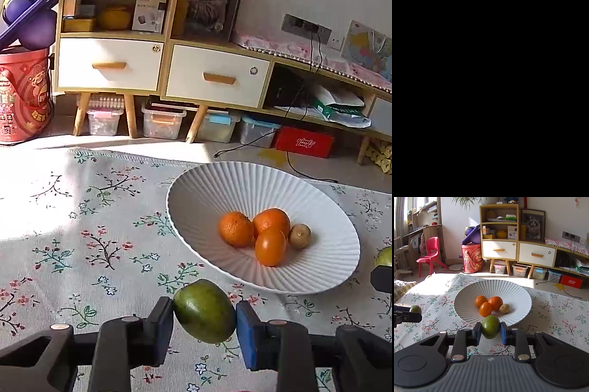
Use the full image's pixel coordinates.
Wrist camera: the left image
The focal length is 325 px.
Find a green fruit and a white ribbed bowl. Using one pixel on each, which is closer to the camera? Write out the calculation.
Green fruit: pixel (205, 316), depth ≈ 14.2 cm
White ribbed bowl: pixel (214, 192), depth ≈ 37.0 cm
Compare the depths: 14.2 < 37.0
Closer: green fruit
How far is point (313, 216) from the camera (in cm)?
37.1
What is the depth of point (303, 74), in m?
1.19
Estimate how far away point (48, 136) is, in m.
1.10
